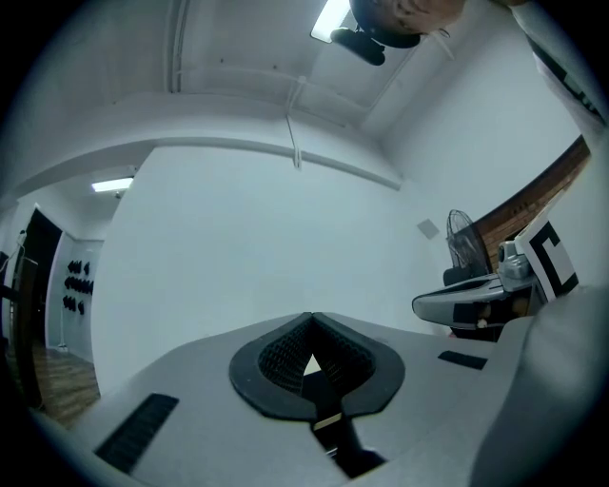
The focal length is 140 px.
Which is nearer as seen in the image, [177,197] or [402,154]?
[177,197]

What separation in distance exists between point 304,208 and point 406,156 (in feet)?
5.942

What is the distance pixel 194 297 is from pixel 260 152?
3.258 feet

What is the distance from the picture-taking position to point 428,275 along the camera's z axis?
3.315ft

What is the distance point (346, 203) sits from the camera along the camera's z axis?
99.6 centimetres

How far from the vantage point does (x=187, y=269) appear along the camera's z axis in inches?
18.09

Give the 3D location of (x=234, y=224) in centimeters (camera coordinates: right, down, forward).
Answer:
(-33.4, -7.5, 61.8)

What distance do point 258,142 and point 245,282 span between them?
0.933 meters

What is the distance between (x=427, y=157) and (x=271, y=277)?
2.107m

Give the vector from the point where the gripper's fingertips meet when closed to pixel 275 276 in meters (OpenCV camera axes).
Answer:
(-0.142, 0.093, 0.475)

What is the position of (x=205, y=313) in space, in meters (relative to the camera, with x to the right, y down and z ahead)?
(-0.365, 0.258, 0.420)

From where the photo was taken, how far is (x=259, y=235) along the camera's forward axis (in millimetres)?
642

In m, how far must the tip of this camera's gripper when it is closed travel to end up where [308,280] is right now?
0.534

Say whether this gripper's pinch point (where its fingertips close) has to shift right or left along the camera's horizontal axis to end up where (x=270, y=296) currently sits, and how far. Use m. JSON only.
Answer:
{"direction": "left", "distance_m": 0.153}

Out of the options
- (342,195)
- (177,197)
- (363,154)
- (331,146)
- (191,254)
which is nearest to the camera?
(191,254)

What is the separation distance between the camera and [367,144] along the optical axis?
1802mm

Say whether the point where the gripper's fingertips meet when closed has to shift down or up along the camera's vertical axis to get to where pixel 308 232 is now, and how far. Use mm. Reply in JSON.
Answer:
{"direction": "up", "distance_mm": 99}

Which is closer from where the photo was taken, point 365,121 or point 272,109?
point 272,109

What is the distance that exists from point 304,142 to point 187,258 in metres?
1.237

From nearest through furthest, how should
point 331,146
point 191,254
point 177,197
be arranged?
point 191,254 → point 177,197 → point 331,146

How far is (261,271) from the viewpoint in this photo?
571 mm

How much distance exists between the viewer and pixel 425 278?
0.974 m

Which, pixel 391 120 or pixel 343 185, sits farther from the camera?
pixel 391 120

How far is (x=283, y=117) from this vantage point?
131.6 centimetres

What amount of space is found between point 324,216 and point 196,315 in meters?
0.782

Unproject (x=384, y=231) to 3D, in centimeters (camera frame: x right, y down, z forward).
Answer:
(58.7, -7.4, 101.7)

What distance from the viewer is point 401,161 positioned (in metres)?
1.626
